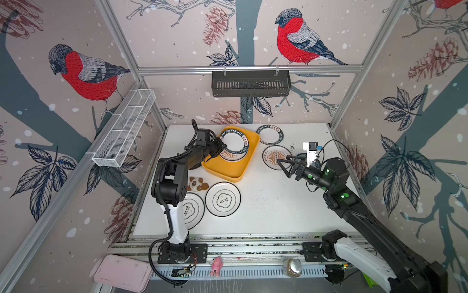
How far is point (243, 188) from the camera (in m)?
0.939
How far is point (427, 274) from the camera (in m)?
0.420
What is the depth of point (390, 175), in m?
0.786
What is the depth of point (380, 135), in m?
0.829
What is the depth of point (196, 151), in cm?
71.6
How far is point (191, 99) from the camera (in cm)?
111.4
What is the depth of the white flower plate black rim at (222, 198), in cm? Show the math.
Physical size ≈ 17.2 cm
Endpoints: (210, 211), (235, 186)
Size in pixels = √((235 - 210)² + (211 - 186)²) = 35 px
Focal length ≈ 180 px
Distance from the camera = focal length · physical size / size in pixels = 180 · 17.2 / 35 = 88.5 cm
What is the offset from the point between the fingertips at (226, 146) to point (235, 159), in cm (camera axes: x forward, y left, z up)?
1.5, -5.0, -7.5
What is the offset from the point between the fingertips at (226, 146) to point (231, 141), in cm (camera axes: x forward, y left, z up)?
9.2, -2.5, 2.5
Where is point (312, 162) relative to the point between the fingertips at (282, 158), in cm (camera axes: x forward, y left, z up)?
-6.5, -9.5, -0.8
